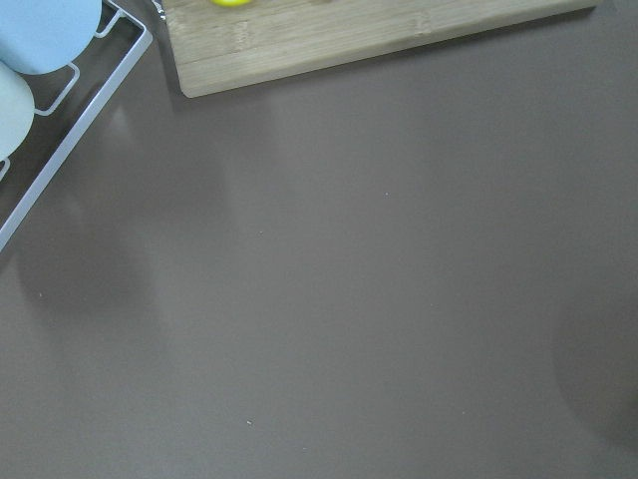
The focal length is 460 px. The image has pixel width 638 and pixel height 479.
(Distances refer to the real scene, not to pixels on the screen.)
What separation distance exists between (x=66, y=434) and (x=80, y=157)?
0.213 metres

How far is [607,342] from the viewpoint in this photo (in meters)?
0.347

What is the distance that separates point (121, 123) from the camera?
0.364 meters

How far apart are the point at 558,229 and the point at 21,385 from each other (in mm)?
428

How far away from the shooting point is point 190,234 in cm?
35.7

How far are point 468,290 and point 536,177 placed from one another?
102 mm

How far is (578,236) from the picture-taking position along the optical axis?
0.351 m

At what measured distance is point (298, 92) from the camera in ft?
1.186

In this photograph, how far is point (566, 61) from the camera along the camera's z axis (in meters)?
0.358

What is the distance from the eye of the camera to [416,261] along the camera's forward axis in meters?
0.353

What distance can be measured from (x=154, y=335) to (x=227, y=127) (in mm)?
170

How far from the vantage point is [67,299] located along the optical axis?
357 mm

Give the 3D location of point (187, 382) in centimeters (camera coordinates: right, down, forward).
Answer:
(-10.0, 10.6, 35.2)

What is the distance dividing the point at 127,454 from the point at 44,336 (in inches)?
4.33

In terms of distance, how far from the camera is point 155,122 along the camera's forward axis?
363mm

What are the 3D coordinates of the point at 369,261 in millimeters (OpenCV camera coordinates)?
(38, 15, 353)

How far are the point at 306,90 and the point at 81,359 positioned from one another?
0.270 meters

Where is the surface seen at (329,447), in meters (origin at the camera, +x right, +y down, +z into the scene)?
(0.007, 0.153, 0.347)
